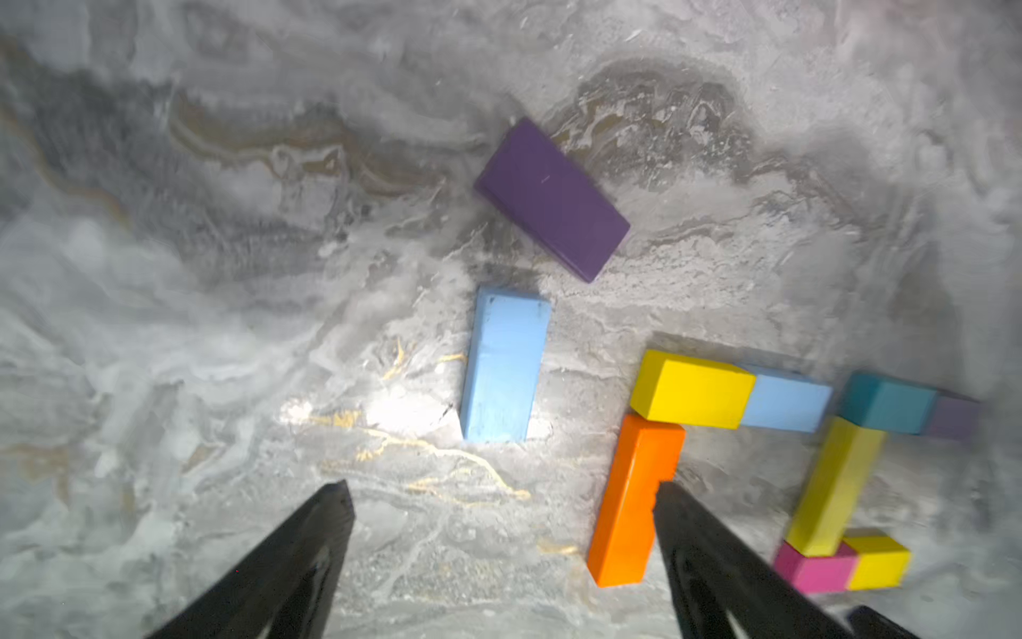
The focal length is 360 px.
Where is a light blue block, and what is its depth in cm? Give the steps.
Location: (512, 316)
Endpoints: (494, 442), (515, 292)
Size in pixels = √((515 − 494)² + (442 − 292)²) = 151 px
Actual size ≈ 6.2 cm
Depth = focal length × actual size / size in pixels = 360 × 6.2 / 151 = 14.8 cm
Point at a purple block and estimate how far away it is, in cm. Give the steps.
Location: (534, 185)
Endpoints: (497, 149), (612, 252)
Size in pixels = √((612 − 497)² + (252 − 149)²) = 154 px
Actual size ≈ 6.1 cm
Depth = focal length × actual size / size in pixels = 360 × 6.1 / 154 = 14.3 cm
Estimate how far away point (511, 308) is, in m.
0.142
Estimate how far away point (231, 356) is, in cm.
13.0
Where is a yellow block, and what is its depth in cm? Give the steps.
Location: (693, 391)
Endpoints: (686, 424), (698, 359)
Size in pixels = √((698 − 686)² + (424 − 359)²) = 66 px
Actual size ≈ 3.3 cm
Depth = focal length × actual size / size in pixels = 360 × 3.3 / 66 = 18.0 cm
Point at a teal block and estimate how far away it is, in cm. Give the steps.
Location: (889, 404)
Endpoints: (881, 429), (894, 379)
Size in pixels = √((894 − 881)² + (429 − 379)²) = 52 px
Actual size ≈ 3.3 cm
Depth = focal length × actual size / size in pixels = 360 × 3.3 / 52 = 22.8 cm
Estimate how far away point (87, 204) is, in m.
0.109
